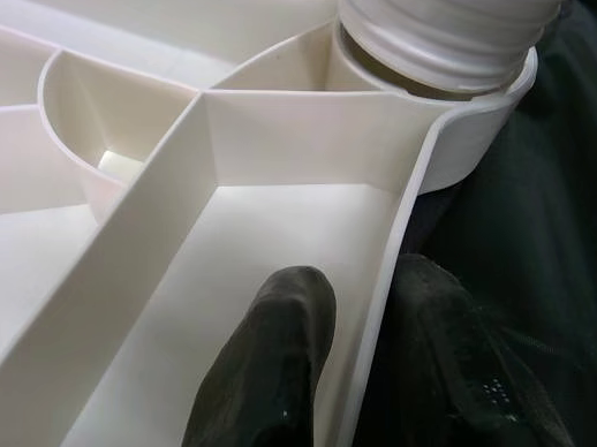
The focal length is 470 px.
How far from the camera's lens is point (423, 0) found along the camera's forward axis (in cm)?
10.6

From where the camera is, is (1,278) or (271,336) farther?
(1,278)

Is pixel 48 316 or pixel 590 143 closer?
pixel 48 316

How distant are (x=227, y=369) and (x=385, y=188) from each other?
0.098 metres

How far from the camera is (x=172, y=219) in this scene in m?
0.137

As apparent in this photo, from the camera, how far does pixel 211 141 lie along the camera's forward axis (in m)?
0.147

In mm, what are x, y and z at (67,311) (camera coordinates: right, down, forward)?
(-50, 19, 103)

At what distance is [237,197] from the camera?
0.155 m

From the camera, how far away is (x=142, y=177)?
12.1 cm

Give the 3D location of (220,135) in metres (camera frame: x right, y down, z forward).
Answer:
(-0.024, -0.027, 0.145)

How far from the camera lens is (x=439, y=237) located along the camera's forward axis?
0.144 meters

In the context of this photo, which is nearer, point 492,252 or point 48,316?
point 48,316

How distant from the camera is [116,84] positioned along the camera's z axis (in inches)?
5.75

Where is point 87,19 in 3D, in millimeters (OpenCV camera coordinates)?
(-90, -87, 206)

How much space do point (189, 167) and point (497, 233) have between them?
9.5 cm

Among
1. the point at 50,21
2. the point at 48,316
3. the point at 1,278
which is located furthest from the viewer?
the point at 50,21

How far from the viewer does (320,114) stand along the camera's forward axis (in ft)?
0.446

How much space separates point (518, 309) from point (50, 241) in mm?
138

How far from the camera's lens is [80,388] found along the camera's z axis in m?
0.110

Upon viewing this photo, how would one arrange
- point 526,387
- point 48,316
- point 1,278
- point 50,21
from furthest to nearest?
point 50,21 > point 1,278 > point 48,316 > point 526,387

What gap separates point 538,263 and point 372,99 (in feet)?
0.227

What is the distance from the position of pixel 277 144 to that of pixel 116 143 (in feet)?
0.180

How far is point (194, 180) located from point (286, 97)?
0.037 m
